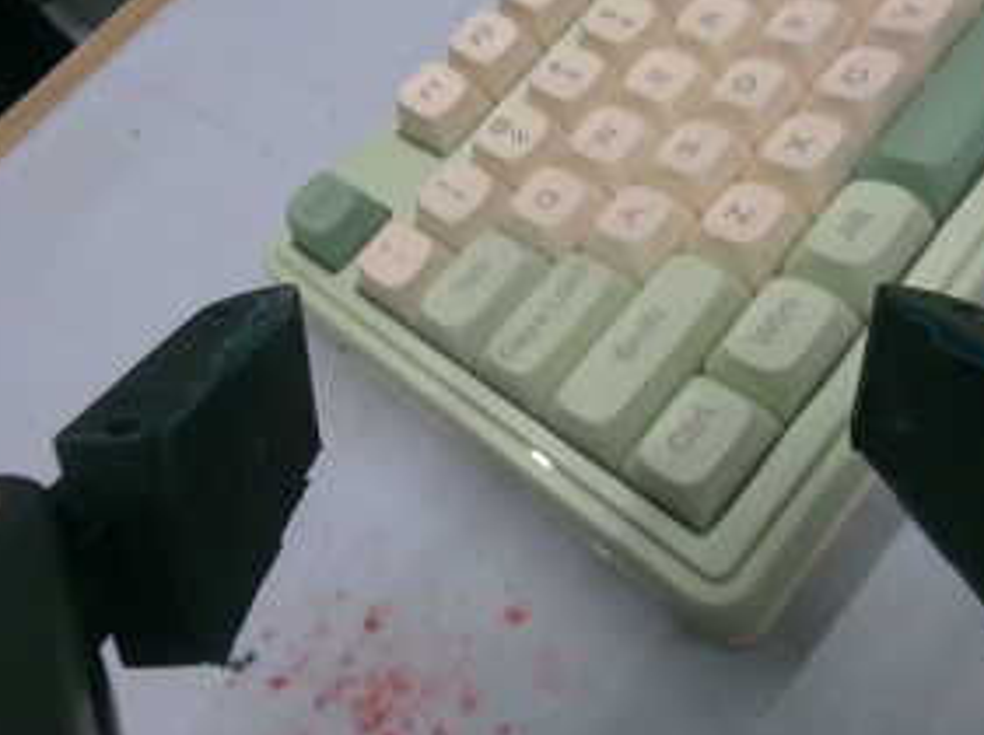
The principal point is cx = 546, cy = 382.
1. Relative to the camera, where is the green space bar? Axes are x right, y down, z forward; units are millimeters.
(71, -43, 134)
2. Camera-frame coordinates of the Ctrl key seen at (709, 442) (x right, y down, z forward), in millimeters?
(26, 10, 121)
